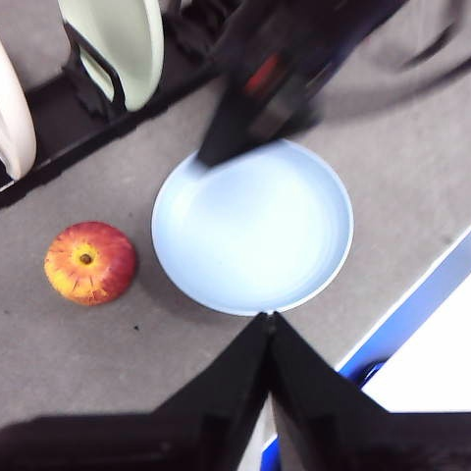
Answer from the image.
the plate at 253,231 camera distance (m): 0.451
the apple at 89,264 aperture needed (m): 0.073
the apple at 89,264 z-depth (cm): 38.1
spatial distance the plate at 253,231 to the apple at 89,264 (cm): 15.7
